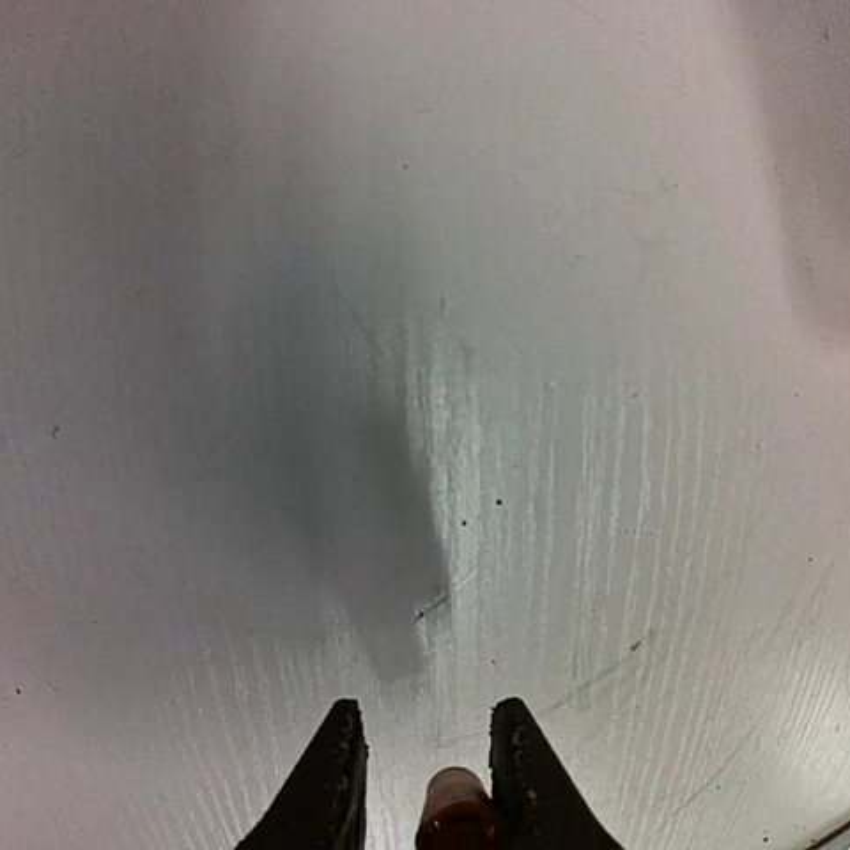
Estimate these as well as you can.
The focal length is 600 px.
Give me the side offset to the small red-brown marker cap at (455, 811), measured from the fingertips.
Right by 0.1 in
